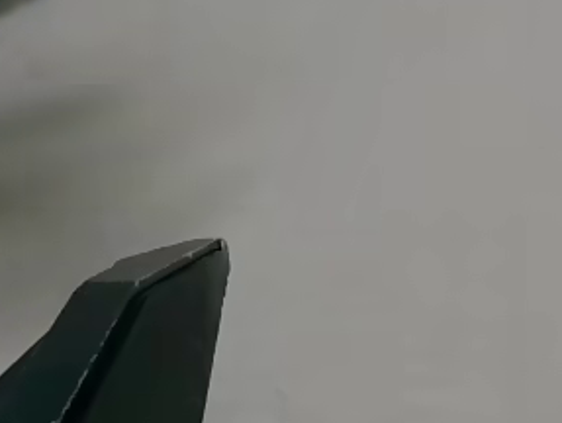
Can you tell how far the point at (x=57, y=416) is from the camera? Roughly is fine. It's 0.07 metres away.
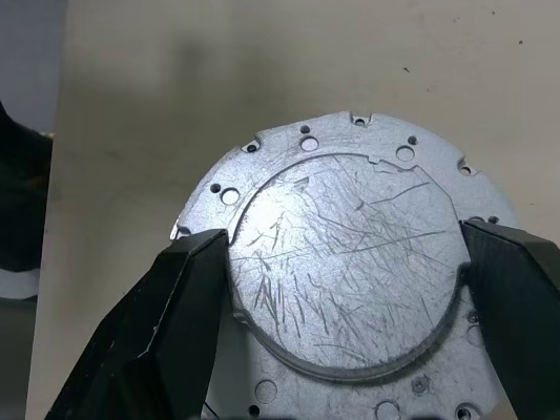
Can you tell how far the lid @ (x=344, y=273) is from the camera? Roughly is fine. It's 0.09 metres away.
